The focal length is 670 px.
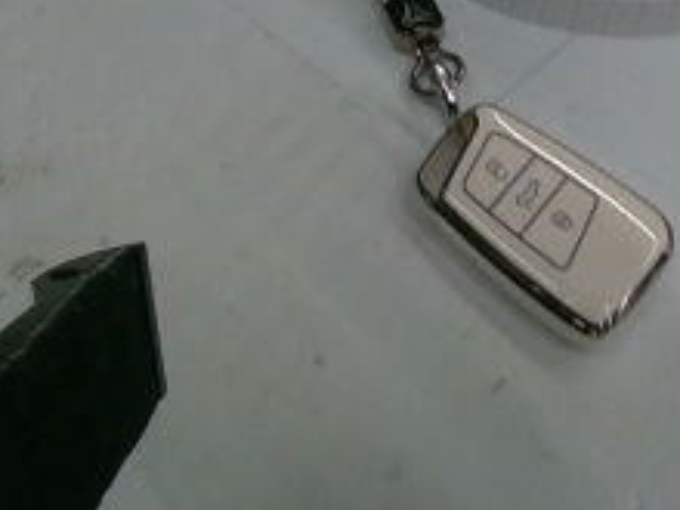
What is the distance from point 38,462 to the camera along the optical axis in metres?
0.070

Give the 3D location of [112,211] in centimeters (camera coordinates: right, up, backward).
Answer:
(-6.2, 1.2, -19.1)

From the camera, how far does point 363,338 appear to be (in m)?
0.169

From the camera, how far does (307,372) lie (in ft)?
0.546

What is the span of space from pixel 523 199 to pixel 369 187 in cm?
4.4

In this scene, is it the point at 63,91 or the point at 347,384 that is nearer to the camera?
the point at 347,384

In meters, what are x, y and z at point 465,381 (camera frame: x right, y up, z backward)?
(0.031, -0.031, -0.162)

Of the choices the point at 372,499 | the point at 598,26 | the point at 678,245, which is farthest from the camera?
the point at 598,26

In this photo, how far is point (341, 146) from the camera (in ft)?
0.638

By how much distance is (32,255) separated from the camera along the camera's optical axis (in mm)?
187

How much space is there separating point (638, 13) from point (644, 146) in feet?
0.149

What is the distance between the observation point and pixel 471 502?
150 millimetres

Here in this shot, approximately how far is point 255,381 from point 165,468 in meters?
0.028

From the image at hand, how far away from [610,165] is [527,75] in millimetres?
39

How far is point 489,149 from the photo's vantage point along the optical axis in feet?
0.564

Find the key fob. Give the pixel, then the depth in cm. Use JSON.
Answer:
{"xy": [545, 217], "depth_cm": 16.2}

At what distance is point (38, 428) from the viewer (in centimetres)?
7.0

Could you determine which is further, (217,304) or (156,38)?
(156,38)
